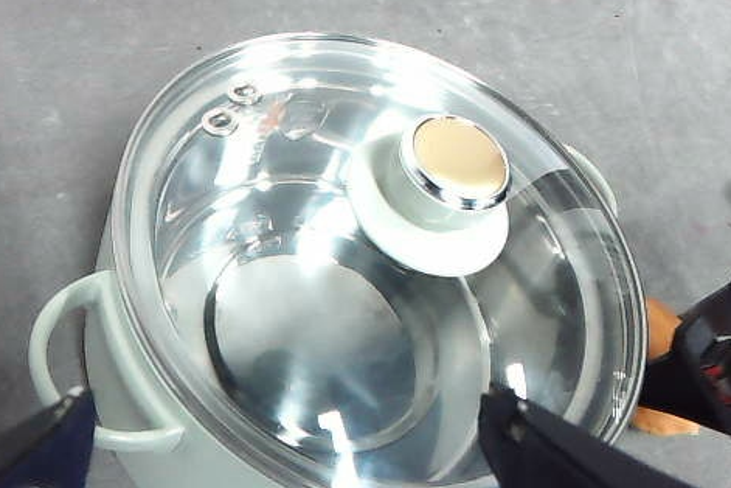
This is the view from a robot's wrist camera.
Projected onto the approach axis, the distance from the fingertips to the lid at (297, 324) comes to 25.0 centimeters.
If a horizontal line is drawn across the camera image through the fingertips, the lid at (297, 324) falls above it.
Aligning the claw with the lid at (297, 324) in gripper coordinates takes 0.4 centimeters to the right and 9.9 centimeters down.
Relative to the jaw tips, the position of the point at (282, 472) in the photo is lower.
